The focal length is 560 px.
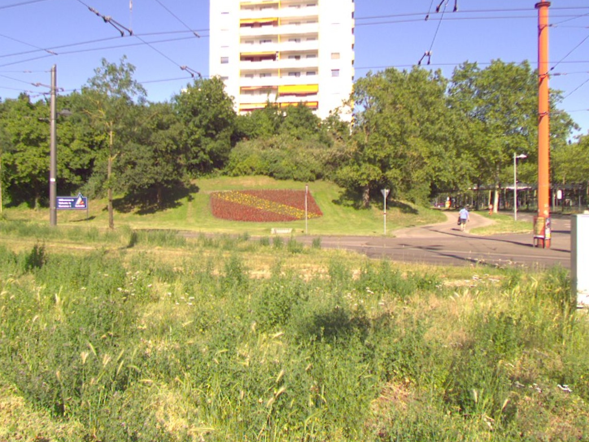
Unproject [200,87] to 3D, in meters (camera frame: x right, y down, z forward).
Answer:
(-8.97, -12.29, 52.53)

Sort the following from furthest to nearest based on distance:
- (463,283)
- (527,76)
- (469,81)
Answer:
(469,81)
(527,76)
(463,283)

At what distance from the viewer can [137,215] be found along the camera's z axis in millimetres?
46313

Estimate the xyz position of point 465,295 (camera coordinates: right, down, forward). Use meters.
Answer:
(2.79, 1.19, 9.68)

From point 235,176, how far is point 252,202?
685cm

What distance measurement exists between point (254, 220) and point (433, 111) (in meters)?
41.4

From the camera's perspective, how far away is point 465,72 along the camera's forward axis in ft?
245

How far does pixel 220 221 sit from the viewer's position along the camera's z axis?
43.2 m

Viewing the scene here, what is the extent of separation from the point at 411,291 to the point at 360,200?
4291 cm

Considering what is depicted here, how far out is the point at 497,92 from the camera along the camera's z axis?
72028 mm

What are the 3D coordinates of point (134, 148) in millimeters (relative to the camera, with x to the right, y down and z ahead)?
(-12916, -5626, 44087)

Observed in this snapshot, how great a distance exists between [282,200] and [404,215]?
10909 millimetres

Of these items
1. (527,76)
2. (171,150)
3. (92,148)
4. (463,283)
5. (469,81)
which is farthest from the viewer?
(469,81)

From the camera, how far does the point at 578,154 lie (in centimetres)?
8003

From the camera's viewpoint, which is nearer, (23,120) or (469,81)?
(23,120)

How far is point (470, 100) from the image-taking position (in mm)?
72923

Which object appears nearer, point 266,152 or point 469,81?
point 266,152

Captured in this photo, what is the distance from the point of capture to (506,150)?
70983mm

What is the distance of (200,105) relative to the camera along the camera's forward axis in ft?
167

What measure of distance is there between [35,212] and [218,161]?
1902 cm

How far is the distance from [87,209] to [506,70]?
5342 centimetres

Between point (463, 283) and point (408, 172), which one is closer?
point (463, 283)

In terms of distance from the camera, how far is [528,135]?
70371 millimetres
